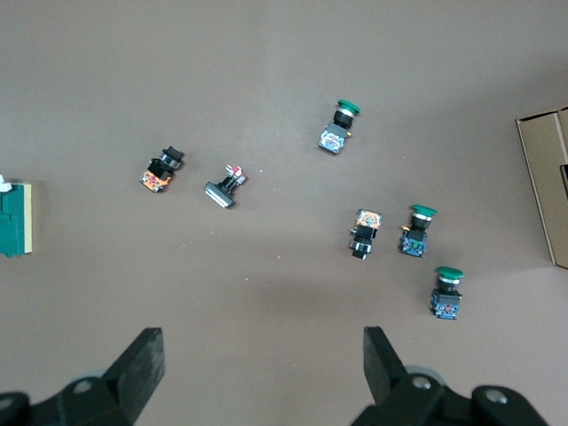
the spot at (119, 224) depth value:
59 centimeters.
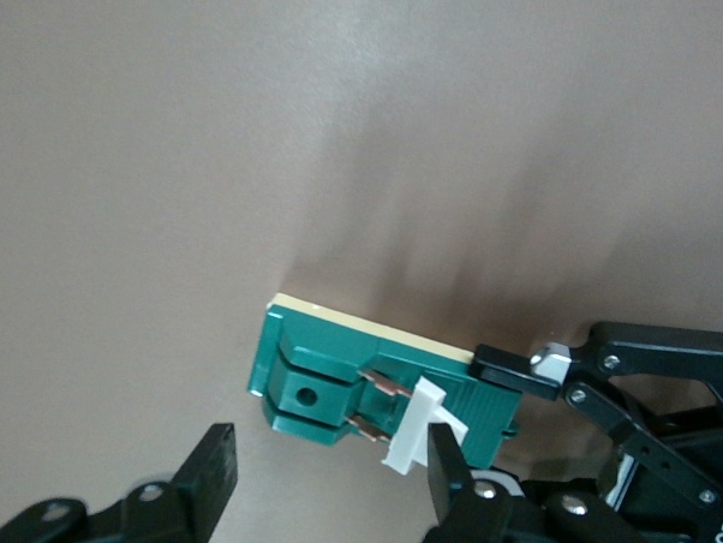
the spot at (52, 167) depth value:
22 centimeters.
